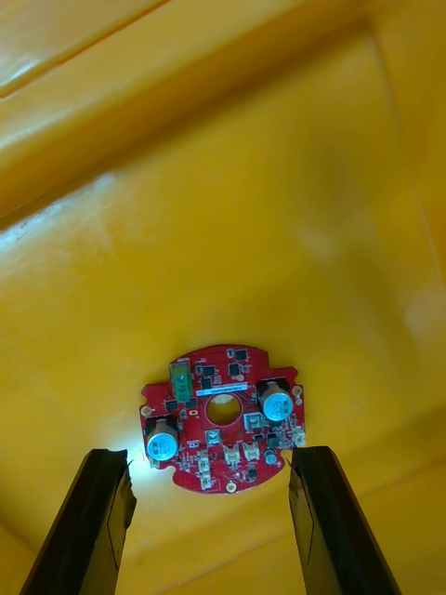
(1) which is nearer, the round red circuit board @ [224, 432] or point [351, 168]
Solution: point [351, 168]
(2) From this vantage point, how far off is point [373, 293]? In cm, please. Leave out the unit.
Solution: 19.7
(3) Where along the depth axis is point [155, 259], counting from the camera? In cm, please. Leave out the unit.
Solution: 17.8
(4) Looking at this photo, is point [162, 132] or point [204, 285] farther from where the picture was taken?
Solution: point [204, 285]
